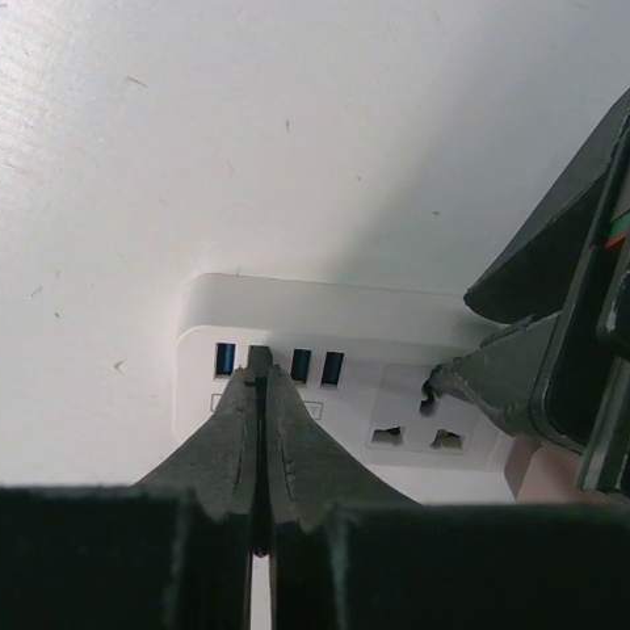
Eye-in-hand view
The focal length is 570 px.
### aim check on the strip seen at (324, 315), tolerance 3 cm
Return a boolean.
true

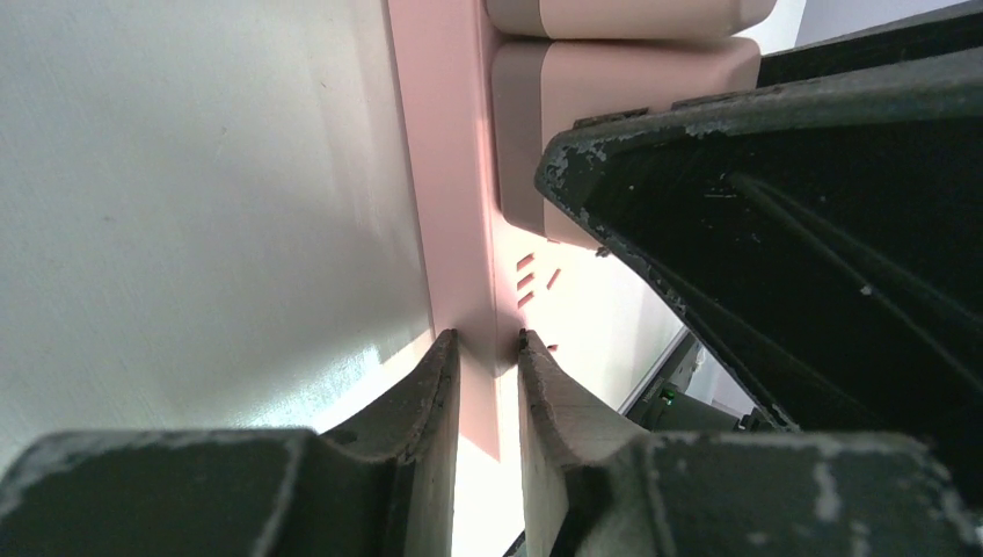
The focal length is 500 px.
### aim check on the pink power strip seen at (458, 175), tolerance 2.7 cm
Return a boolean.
false

